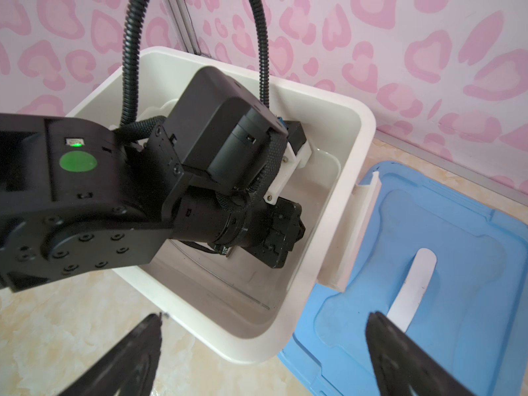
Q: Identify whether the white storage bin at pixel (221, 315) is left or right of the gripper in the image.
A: left
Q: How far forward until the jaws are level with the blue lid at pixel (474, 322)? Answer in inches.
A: 4 inches
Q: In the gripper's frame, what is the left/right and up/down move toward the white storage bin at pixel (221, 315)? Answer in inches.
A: left 1 inch; down 2 inches
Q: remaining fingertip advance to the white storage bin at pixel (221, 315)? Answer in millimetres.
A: 48 millimetres
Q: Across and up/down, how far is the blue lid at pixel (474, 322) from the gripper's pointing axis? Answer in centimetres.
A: right 25 centimetres / down 15 centimetres
